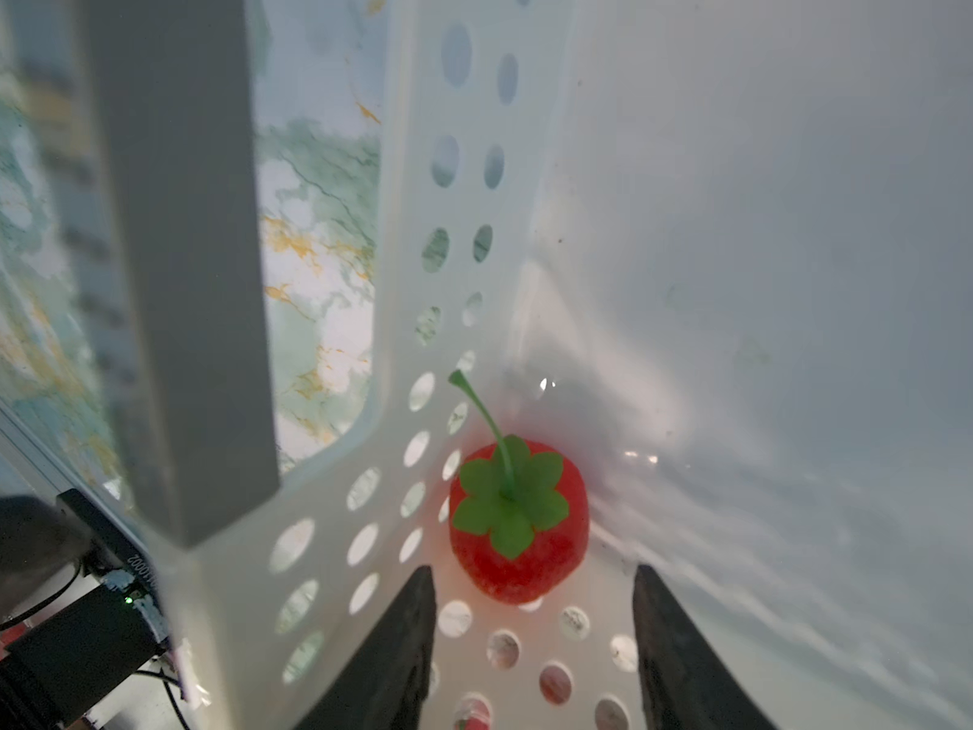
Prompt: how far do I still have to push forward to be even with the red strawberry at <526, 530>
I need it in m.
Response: Looks like 0.017m.

